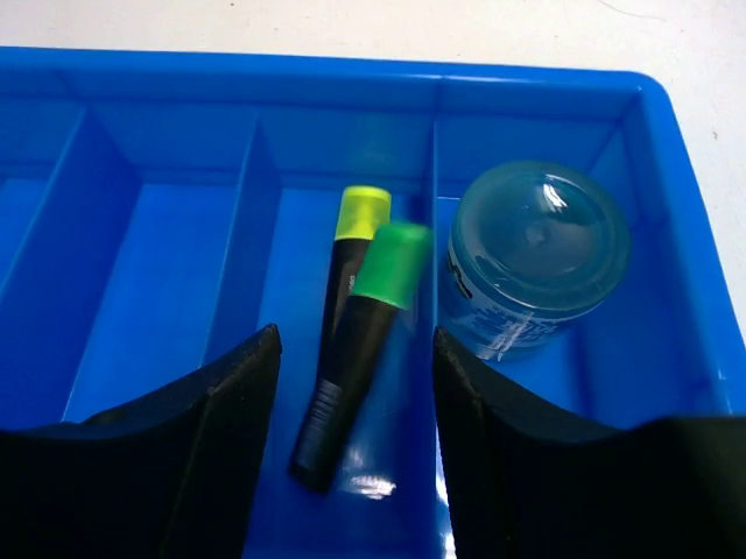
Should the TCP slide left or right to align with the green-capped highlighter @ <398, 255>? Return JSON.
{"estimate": "right"}

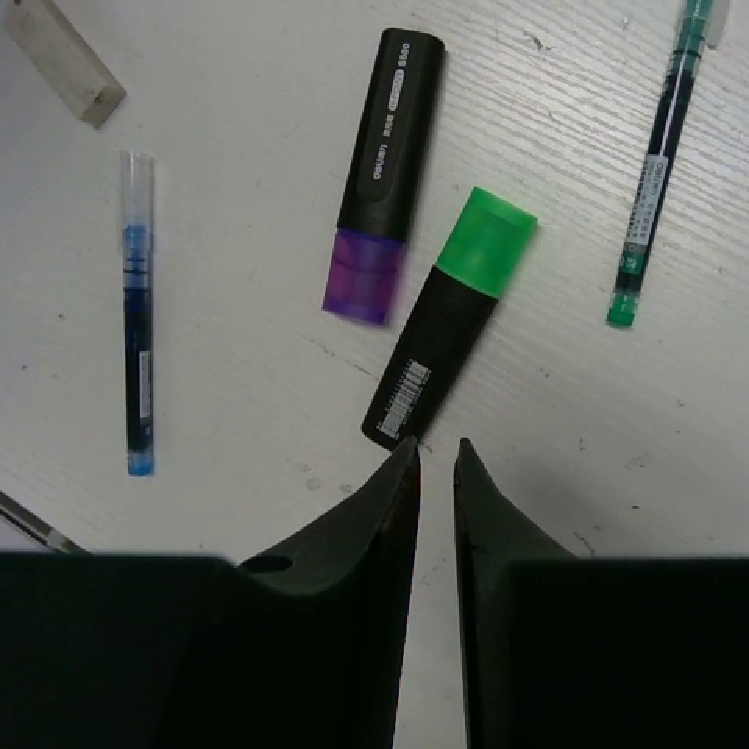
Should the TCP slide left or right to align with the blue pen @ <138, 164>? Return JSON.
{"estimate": "left"}

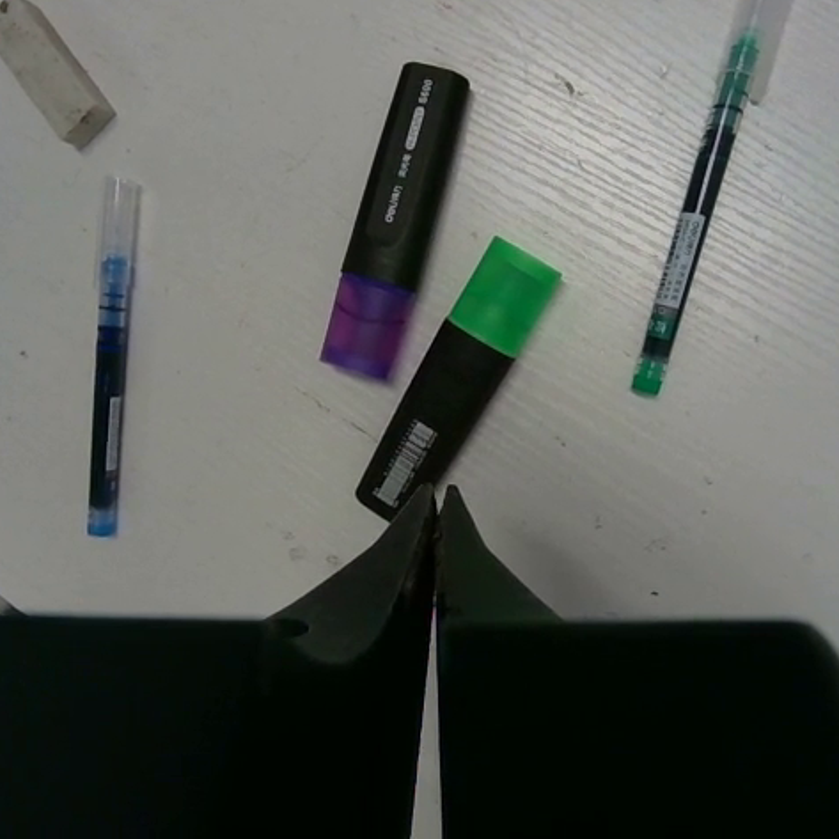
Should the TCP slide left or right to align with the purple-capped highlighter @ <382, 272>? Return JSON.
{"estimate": "left"}

